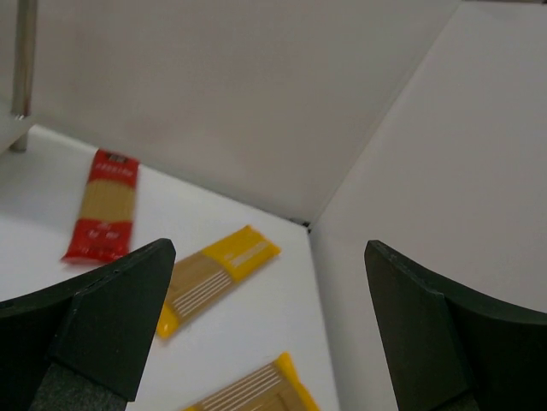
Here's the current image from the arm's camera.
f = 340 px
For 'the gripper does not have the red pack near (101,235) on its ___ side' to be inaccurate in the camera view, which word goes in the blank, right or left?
left
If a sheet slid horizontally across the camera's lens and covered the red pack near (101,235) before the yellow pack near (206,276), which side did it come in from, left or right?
left
